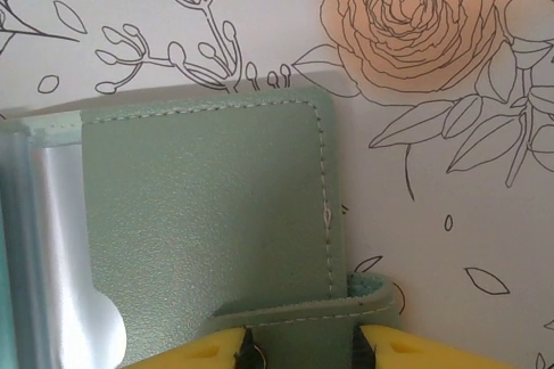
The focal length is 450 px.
Which of the two, the snap strap at (307, 313) or the sage-green card holder at (206, 213), is closer to the fingers of the gripper?
The snap strap

